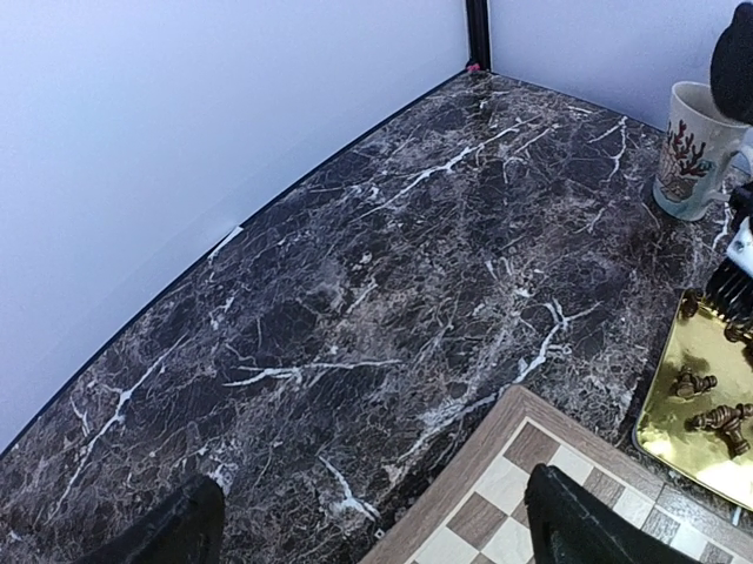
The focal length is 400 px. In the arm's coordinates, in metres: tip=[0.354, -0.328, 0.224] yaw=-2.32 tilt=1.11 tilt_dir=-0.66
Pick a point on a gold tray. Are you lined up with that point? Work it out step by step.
Gold tray: pixel (699, 455)
Going straight down, the gripper lands at: (424, 535)
Offset right in the picture ≈ 0.226 m
Offset up in the picture ≈ 0.018 m
Picture right, in the arm's axes = (cos(yaw), sin(yaw)) = (cos(-2.32), sin(-2.32)) = (-0.681, -0.732)
Picture up, in the arm's axes = (-sin(yaw), cos(yaw)) = (0.732, -0.681)
Move = offset right × picture right + offset up × picture up = 0.226 × (-0.681, -0.732) + 0.018 × (0.732, -0.681) = (-0.141, -0.178) m
Goal = tip + move = (0.354, -0.328) + (-0.141, -0.178) = (0.213, -0.506) m
Length of the move = √((-0.141)² + (-0.178)²) = 0.227 m
Lined up (within 0.02 m)? 0.227 ≥ 0.02, so no
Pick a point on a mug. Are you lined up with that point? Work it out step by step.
Mug: pixel (701, 143)
Going straight down, the gripper lands at: (424, 535)
Offset right in the picture ≈ 0.315 m
Offset up in the picture ≈ 0.265 m
Picture right, in the arm's axes = (cos(yaw), sin(yaw)) = (cos(-2.32), sin(-2.32)) = (-0.681, -0.732)
Picture up, in the arm's axes = (-sin(yaw), cos(yaw)) = (0.732, -0.681)
Move = offset right × picture right + offset up × picture up = 0.315 × (-0.681, -0.732) + 0.265 × (0.732, -0.681) = (-0.021, -0.411) m
Goal = tip + move = (0.354, -0.328) + (-0.021, -0.411) = (0.333, -0.739) m
Length of the move = √((-0.021)² + (-0.411)²) = 0.412 m
Lined up (within 0.02 m)? 0.412 ≥ 0.02, so no
